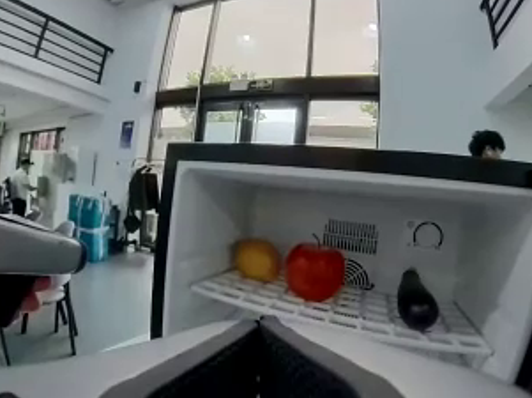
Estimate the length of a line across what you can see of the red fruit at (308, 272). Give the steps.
Real size ≈ 7.2 cm
Edge pixels: (285, 272), (343, 272)
Size in pixels = 343 − 285 = 58 px
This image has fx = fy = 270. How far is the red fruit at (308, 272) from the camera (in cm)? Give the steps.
Depth = focal length × real size / size in pixels = 270 × 7.2 / 58 = 33.5 cm
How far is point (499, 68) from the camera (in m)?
1.863
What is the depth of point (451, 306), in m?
0.304
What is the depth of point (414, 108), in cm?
243.6
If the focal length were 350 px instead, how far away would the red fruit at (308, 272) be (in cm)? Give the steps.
Depth = focal length × real size / size in pixels = 350 × 7.2 / 58 = 43.4 cm
